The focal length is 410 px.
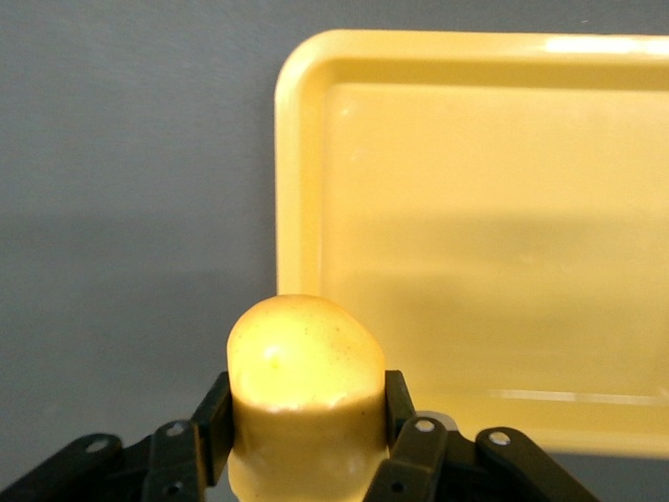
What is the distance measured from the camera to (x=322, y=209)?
0.27 meters

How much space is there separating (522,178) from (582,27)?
3.63 inches

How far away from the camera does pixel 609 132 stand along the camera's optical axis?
251 mm

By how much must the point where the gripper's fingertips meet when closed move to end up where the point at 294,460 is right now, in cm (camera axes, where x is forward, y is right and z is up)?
(-2.8, -0.4, -0.7)

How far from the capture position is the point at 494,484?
0.10 meters

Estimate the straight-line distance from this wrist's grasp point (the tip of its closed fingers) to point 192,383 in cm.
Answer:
19.0

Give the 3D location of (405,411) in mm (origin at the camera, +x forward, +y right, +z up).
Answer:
(127, 21, -49)

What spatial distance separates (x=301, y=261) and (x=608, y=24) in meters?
0.23

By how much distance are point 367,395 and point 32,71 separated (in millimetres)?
294

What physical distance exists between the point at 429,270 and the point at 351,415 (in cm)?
15.9

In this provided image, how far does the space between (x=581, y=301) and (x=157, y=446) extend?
279 mm

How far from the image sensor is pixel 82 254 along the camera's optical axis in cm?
29.4

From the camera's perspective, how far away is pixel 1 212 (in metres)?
0.29

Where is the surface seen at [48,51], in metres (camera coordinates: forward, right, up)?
(0.258, -0.186, 0.131)

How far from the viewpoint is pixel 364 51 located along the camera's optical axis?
22.6cm

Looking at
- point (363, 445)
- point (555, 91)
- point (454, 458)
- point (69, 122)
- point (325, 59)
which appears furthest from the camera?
point (69, 122)

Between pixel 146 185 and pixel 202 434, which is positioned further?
pixel 146 185

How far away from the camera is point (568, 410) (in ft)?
0.96

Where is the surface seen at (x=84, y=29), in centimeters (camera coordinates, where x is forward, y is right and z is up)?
(25.3, -16.0, 14.2)

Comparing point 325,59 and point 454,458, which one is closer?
point 454,458

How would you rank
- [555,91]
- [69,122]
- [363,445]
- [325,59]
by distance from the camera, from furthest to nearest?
[69,122] → [555,91] → [325,59] → [363,445]

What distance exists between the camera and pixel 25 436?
1.121 feet

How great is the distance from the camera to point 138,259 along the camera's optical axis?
0.962 ft

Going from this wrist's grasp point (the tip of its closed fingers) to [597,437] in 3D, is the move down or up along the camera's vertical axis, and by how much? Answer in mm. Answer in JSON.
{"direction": "down", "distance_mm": 63}

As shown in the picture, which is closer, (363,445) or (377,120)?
(363,445)

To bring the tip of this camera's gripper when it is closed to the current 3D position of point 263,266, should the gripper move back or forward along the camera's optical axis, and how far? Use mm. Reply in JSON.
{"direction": "forward", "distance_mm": 124}

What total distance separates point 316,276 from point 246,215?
6.4 cm
